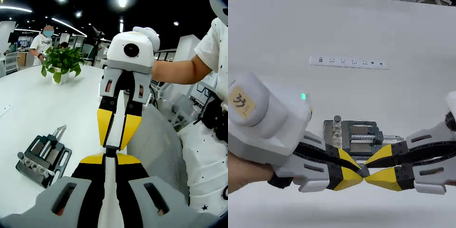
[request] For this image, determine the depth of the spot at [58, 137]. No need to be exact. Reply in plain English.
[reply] From the lens, the spot at [58, 137] is about 308 millimetres away.
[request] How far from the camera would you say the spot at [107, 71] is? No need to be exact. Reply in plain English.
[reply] The spot at [107, 71] has a depth from the camera of 164 millimetres.
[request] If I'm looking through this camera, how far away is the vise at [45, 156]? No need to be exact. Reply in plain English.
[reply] From the look of it, the vise at [45, 156] is 207 millimetres from the camera.
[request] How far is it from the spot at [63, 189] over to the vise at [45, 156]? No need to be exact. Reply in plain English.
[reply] As the crow flies, the spot at [63, 189] to the vise at [45, 156] is 234 millimetres.
